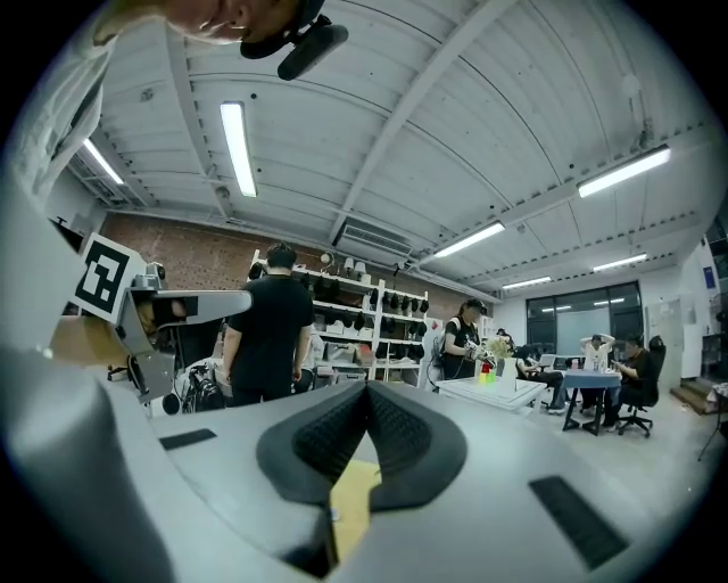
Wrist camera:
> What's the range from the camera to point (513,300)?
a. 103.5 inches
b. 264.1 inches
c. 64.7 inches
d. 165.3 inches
d
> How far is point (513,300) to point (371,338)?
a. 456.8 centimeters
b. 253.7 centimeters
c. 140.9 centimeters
a
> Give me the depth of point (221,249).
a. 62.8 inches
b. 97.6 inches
b
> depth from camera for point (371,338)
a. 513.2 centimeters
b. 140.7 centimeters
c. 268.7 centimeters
c
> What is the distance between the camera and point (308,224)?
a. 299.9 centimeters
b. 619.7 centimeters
a
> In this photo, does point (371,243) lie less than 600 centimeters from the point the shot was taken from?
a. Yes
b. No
a
